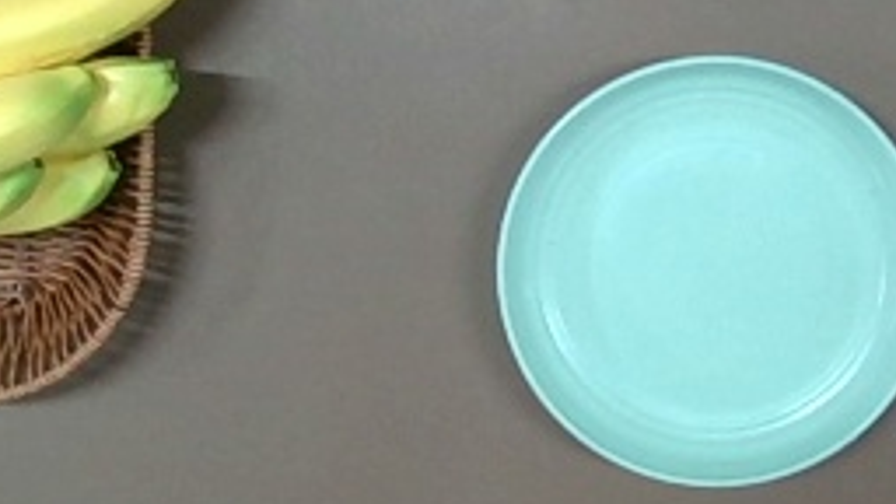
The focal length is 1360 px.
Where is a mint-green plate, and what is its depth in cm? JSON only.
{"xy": [715, 264], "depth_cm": 63.8}
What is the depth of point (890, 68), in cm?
62.1
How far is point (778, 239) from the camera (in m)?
0.633
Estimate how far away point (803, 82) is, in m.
0.602
